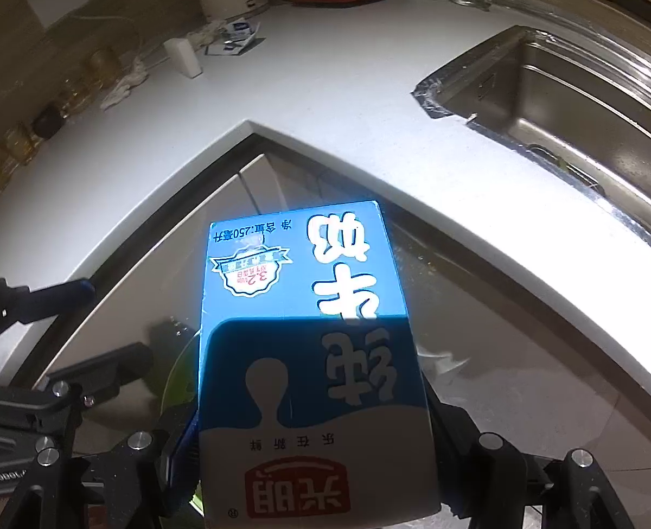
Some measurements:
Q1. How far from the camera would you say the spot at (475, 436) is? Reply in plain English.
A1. The spot at (475, 436) is at a depth of 7.3 cm.

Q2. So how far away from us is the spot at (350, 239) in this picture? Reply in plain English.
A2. The spot at (350, 239) lies at roughly 10.8 cm from the camera.

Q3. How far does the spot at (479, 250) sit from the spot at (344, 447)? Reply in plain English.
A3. The spot at (344, 447) and the spot at (479, 250) are 15.7 cm apart.

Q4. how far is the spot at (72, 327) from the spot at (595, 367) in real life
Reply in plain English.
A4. As the crow flies, the spot at (595, 367) to the spot at (72, 327) is 45.0 cm.

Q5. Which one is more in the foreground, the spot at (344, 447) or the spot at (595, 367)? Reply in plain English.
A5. Of the spot at (344, 447) and the spot at (595, 367), the camera is closer to the spot at (344, 447).

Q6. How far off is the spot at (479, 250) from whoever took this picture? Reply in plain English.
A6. The spot at (479, 250) lies at roughly 19.0 cm from the camera.

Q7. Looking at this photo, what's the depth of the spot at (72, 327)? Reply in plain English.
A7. The distance from the camera to the spot at (72, 327) is 26.1 cm.

